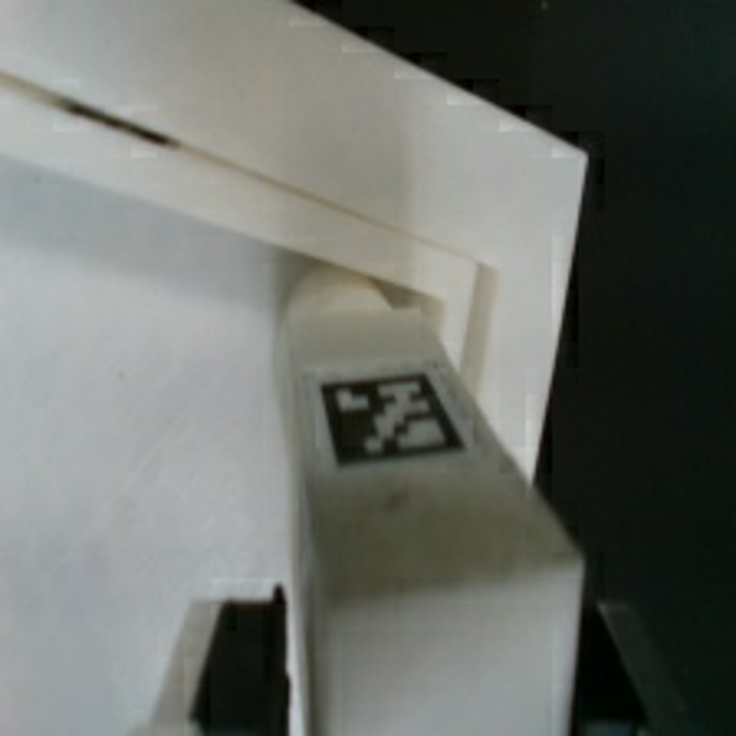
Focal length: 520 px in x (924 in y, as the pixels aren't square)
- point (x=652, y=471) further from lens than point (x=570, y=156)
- Yes
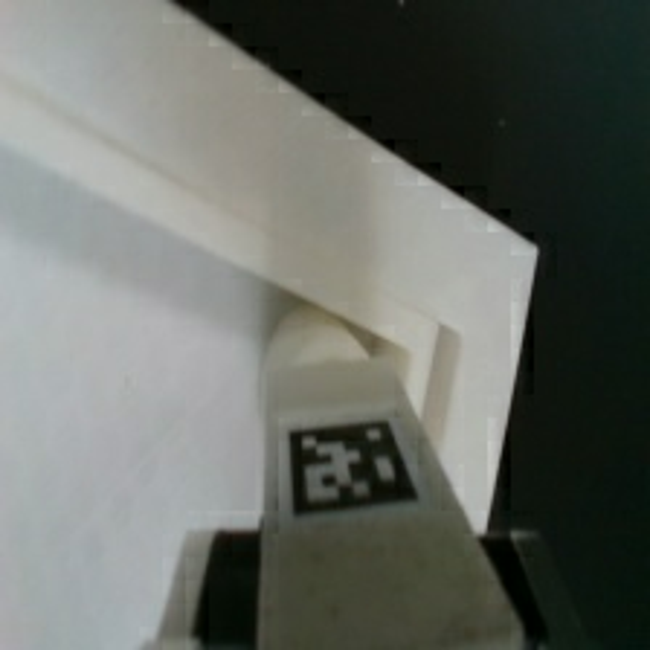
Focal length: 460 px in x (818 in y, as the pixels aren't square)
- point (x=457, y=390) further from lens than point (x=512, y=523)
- No
